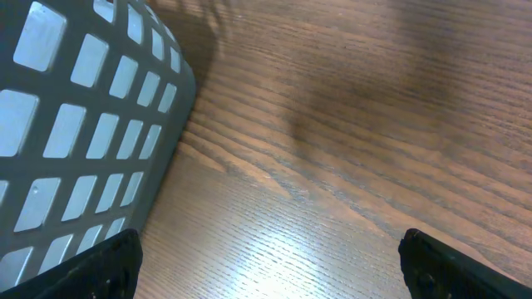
* **TCP lateral offset to the grey basket seen at (98, 90) (meters; count right as positive):** -0.08
* **forward gap from the jaw tips along the approach axis to the grey basket seen at (98, 90) (meters):** 0.05
* **tool-frame up/down offset to the grey basket seen at (98, 90) (meters; positive means up):** +0.04
